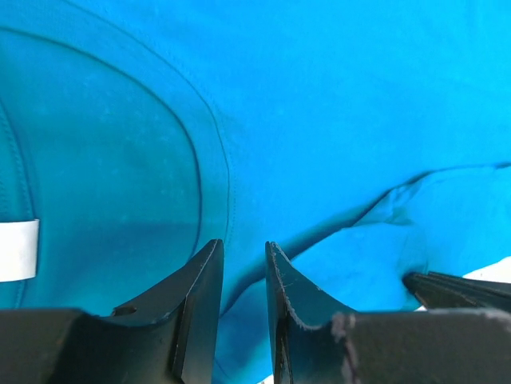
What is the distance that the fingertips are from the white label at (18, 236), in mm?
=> Distance is 94 millimetres.
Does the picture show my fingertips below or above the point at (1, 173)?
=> The fingertips appear below the point at (1, 173) in the picture.
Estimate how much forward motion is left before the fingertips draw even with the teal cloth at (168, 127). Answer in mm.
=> That'd be 44 millimetres.
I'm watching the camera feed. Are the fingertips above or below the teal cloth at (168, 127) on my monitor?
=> In the image, the fingertips are below the teal cloth at (168, 127).
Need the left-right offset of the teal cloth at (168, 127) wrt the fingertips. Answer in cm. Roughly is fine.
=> Roughly 4 centimetres left for the teal cloth at (168, 127).
